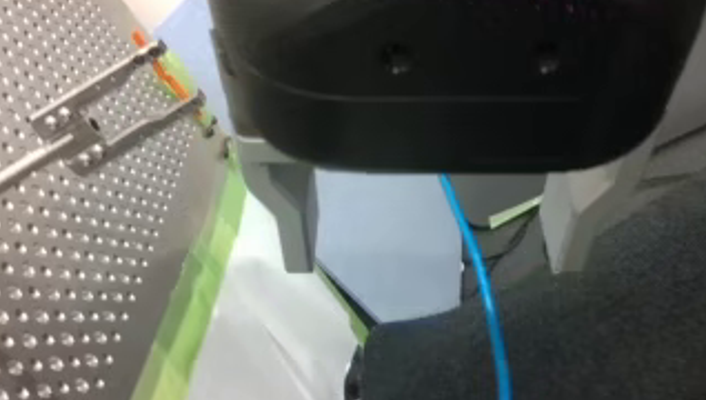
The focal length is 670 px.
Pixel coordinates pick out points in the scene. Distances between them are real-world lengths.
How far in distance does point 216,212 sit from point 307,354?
188 millimetres

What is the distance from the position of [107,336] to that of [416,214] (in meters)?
0.79

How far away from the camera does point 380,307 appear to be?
3.128ft

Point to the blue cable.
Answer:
(489,305)

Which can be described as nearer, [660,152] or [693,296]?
[693,296]

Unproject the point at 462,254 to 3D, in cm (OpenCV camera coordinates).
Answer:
(20.5, 10.2, 125.0)

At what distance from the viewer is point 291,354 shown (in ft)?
2.25

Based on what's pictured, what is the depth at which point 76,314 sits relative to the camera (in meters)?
0.41

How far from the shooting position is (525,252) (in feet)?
3.85

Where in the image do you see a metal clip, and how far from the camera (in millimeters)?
[85,94], 274 millimeters

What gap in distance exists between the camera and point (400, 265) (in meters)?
1.04

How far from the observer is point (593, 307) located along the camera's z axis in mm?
753

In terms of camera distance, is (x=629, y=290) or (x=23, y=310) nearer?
(x=23, y=310)

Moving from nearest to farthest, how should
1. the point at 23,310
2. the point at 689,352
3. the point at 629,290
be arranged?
1. the point at 23,310
2. the point at 689,352
3. the point at 629,290

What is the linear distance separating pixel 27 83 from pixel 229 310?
0.783 ft

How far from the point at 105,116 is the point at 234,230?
17.3 cm

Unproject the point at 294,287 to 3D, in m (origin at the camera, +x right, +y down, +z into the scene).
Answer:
(-0.066, 0.098, 0.756)

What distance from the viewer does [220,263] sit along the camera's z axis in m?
0.61

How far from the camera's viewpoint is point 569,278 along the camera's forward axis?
2.644ft
